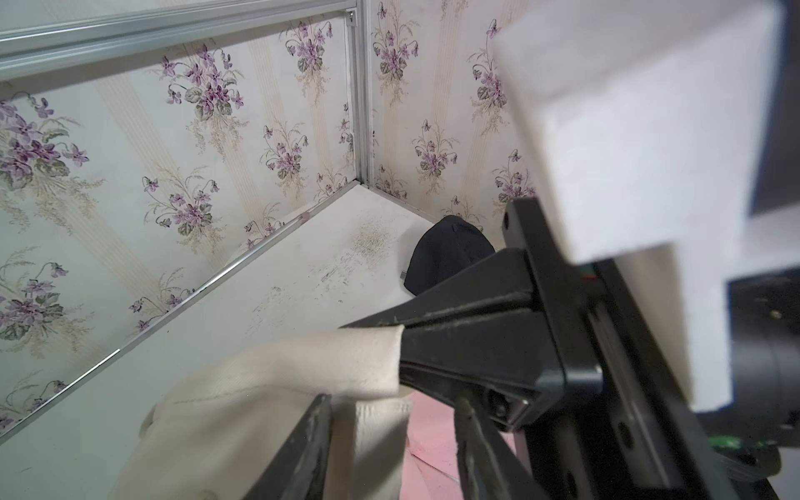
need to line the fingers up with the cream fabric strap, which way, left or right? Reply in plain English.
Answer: Relative to the gripper, the cream fabric strap is on the left.
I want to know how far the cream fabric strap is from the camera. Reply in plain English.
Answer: The camera depth at the cream fabric strap is 4.1 in.
